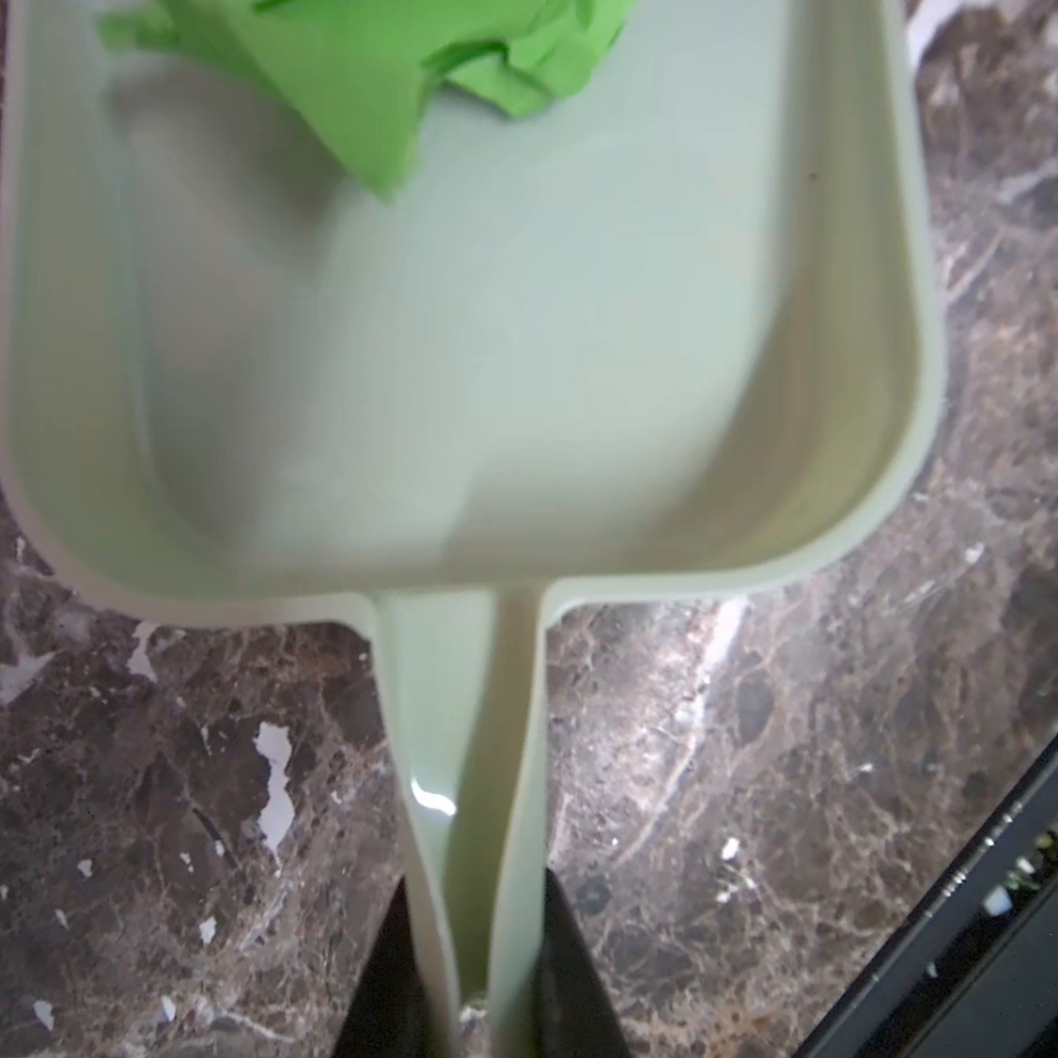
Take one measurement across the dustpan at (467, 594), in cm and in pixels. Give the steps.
True size ≈ 12.5 cm
Endpoints: (467, 98), (467, 1005)
Size in the image = 1005 - 98 = 907 px
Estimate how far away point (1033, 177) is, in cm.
11.4
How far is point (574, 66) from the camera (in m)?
0.105
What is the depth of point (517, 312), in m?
0.107
